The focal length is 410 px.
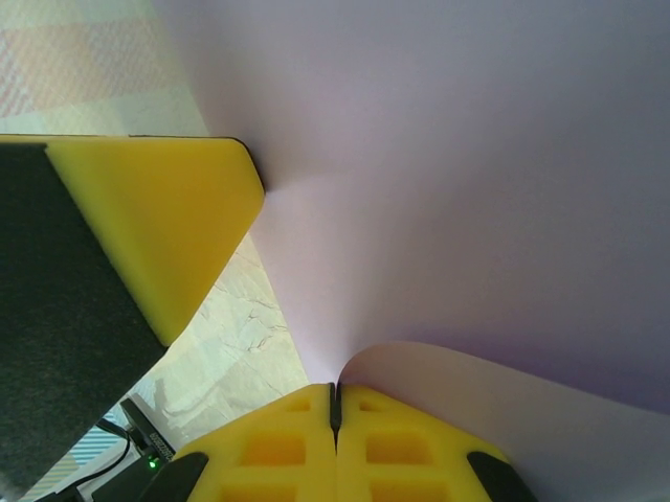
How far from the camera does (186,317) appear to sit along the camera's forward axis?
0.221 feet

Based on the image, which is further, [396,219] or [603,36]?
[396,219]

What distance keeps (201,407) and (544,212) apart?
21.7 centimetres

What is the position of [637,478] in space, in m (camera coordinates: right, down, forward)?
(0.043, 0.032, 0.058)

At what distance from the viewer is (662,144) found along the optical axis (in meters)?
0.04

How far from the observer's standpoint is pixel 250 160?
87mm

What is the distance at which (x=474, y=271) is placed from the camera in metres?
0.06

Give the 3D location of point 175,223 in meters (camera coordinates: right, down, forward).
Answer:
(-0.025, -0.005, 0.066)

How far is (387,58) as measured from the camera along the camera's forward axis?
0.188 feet

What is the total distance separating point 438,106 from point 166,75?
0.249ft

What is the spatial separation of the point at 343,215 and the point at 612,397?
5.0cm

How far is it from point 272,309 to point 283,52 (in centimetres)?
6.7

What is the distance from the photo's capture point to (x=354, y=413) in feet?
0.25

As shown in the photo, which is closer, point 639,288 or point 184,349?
point 639,288

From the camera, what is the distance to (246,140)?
8.9 centimetres

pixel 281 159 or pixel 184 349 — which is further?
pixel 184 349

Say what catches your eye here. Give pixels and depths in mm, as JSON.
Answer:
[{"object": "sheet", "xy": [471, 188], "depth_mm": 57}]

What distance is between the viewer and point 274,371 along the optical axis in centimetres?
13.2
